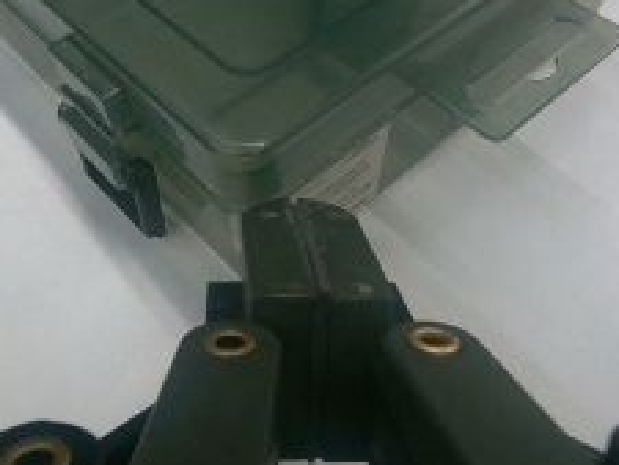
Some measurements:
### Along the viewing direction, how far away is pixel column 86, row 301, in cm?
Looks like 12.8 cm.

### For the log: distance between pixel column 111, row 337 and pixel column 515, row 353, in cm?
8.4 cm or so.

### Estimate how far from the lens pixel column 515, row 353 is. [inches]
It's about 4.9 in away.

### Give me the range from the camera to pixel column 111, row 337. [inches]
Close to 4.9 in.

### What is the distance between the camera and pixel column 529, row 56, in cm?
Around 12.2 cm.

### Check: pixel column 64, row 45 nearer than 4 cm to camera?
Nope

